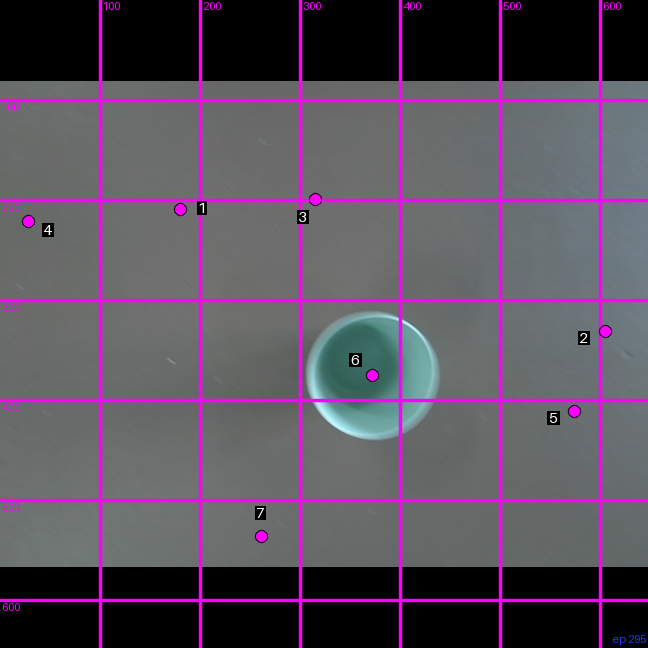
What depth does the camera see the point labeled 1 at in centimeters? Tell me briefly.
That's 35.2 centimeters.
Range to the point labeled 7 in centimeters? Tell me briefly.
Roughly 36.2 centimeters.
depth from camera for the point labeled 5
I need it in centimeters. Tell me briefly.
The point labeled 5 sits about 37.1 centimeters away.
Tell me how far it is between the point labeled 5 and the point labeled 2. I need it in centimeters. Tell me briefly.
I'd say 6.8 centimeters.
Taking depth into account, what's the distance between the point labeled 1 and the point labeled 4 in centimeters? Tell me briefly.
Roughly 11.2 centimeters.
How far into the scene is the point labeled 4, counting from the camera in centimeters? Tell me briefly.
That's 34.7 centimeters.
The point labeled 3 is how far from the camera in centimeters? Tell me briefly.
Approximately 35.6 centimeters.
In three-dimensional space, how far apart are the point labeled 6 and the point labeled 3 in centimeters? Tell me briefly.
I get 14.0 centimeters.
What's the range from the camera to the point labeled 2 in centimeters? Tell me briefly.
The depth is 37.0 centimeters.
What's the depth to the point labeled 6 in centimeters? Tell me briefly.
Approximately 36.1 centimeters.
